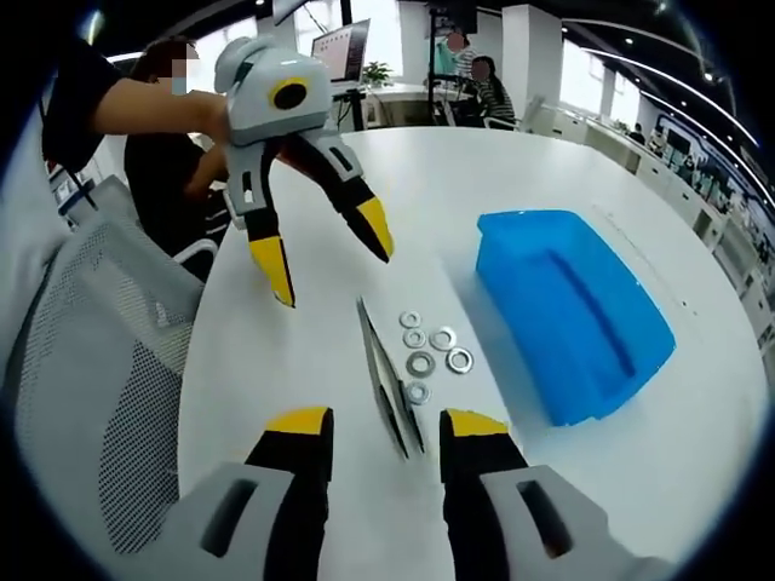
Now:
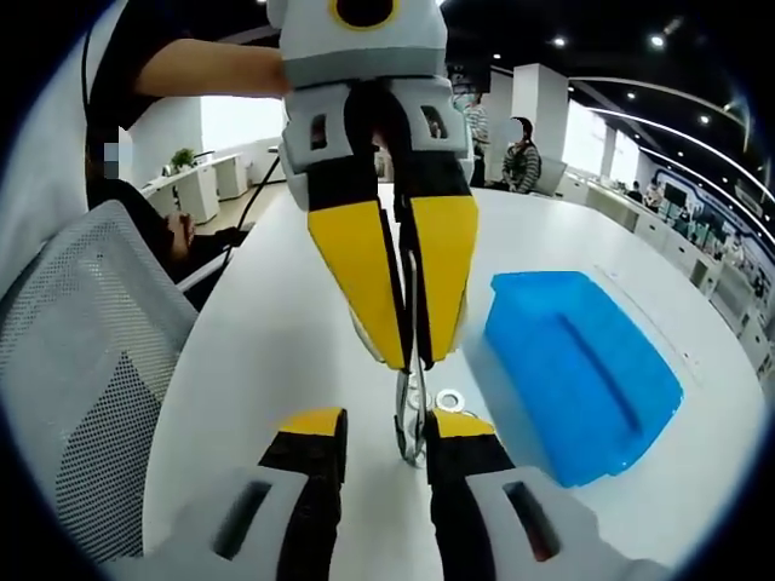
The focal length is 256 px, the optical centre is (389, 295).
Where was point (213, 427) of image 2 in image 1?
[230, 388]
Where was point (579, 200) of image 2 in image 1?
[577, 138]
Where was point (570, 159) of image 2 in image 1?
[568, 97]
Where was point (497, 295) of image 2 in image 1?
[484, 236]
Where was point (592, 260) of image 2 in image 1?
[590, 200]
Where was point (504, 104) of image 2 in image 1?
[495, 43]
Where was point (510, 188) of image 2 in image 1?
[505, 126]
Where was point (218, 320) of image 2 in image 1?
[222, 286]
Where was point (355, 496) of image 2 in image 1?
[361, 435]
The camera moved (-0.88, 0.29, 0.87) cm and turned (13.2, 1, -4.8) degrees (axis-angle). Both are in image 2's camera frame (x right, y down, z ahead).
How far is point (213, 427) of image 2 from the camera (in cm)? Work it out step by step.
In image 1: (230, 388)
Lens distortion: too large to triangulate
Estimated depth ≈ 12.2 cm
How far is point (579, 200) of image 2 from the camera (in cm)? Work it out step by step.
In image 1: (577, 138)
Lens distortion: too large to triangulate
Estimated depth ≈ 219.5 cm
